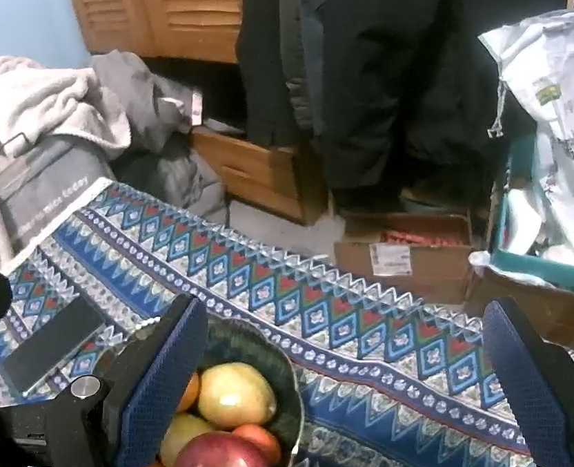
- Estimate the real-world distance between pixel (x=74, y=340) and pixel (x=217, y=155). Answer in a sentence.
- The distance of pixel (x=74, y=340) from pixel (x=217, y=155) is about 682 millimetres.
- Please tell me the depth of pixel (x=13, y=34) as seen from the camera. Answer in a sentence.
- In this image, the depth of pixel (x=13, y=34) is roughly 934 millimetres.
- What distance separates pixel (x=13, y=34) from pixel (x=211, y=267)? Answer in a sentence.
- Taking depth into account, pixel (x=13, y=34) and pixel (x=211, y=267) are 995 millimetres apart.
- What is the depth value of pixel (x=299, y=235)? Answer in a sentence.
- In this image, the depth of pixel (x=299, y=235) is roughly 1066 millimetres.
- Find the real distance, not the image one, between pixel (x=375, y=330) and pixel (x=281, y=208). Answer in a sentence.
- The distance of pixel (x=375, y=330) from pixel (x=281, y=208) is about 658 millimetres.
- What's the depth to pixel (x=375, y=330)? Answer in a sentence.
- The camera is separated from pixel (x=375, y=330) by 427 millimetres.
